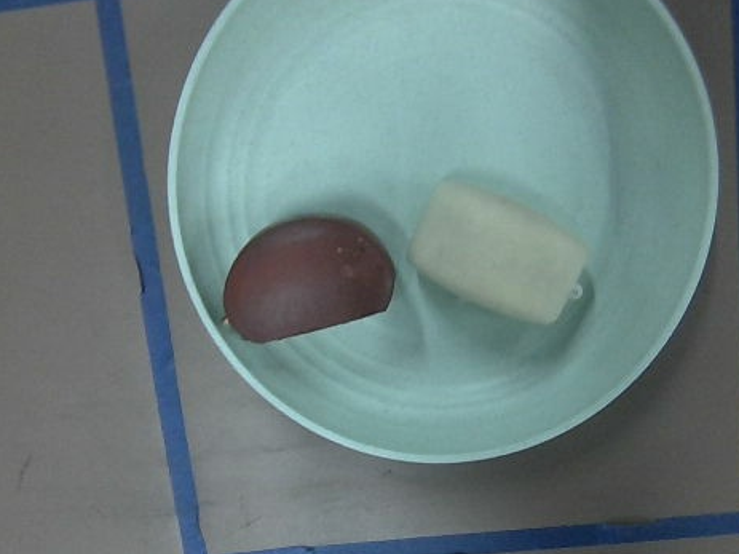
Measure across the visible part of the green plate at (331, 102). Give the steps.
Physical span ≈ 19.6 cm
Opposite edges: (173, 227), (712, 227)
Span in pixels = 712 - 173 = 539 px
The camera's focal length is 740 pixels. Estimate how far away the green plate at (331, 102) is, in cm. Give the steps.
Distance = focal length * physical span / span in pixels = 740 * 19.6 / 539 = 26.9 cm
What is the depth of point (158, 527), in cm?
32.2
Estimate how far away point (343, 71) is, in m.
0.281
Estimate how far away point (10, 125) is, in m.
0.294
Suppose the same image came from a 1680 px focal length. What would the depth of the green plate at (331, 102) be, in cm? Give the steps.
Distance = focal length * physical span / span in pixels = 1680 * 19.6 / 539 = 61.1 cm
